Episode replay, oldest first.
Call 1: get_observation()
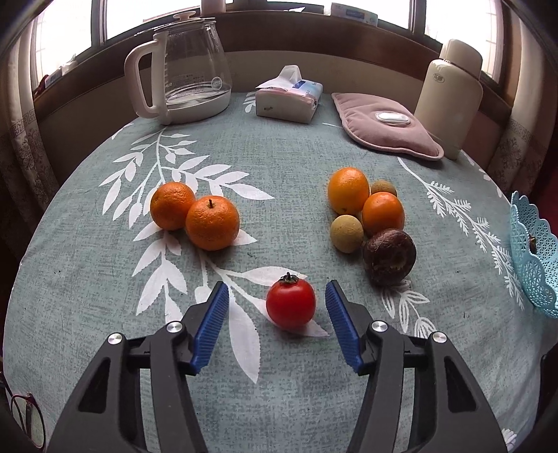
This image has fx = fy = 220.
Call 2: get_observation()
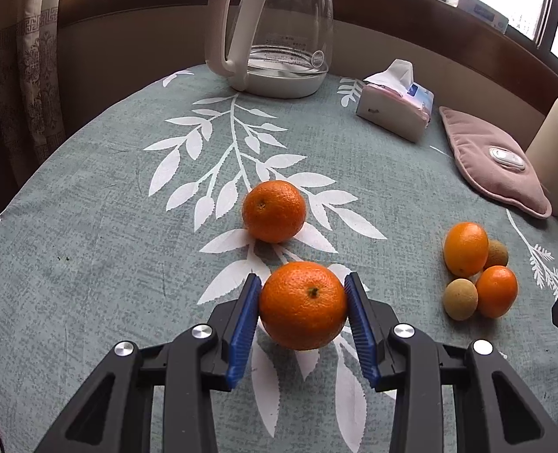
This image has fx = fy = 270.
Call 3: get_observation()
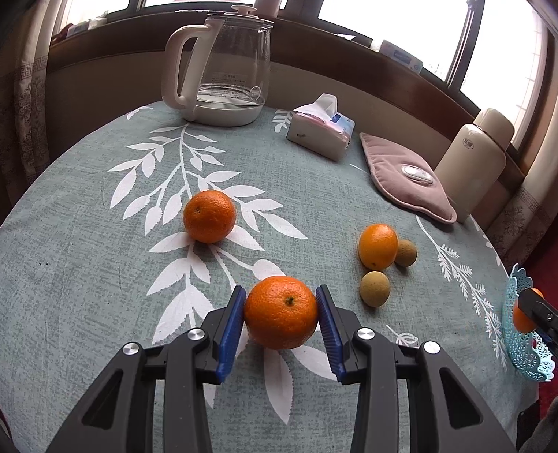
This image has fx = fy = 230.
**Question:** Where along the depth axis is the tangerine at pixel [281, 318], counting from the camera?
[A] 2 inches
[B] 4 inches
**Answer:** [B]

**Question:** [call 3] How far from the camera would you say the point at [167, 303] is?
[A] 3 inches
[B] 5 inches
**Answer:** [B]

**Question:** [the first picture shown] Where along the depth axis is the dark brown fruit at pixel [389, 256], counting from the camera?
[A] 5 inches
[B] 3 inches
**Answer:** [A]

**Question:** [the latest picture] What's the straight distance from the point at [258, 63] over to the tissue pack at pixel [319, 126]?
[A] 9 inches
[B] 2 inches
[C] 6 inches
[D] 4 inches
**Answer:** [C]

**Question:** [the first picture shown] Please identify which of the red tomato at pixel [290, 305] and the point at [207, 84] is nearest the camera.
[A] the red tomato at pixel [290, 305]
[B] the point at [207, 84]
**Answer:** [A]

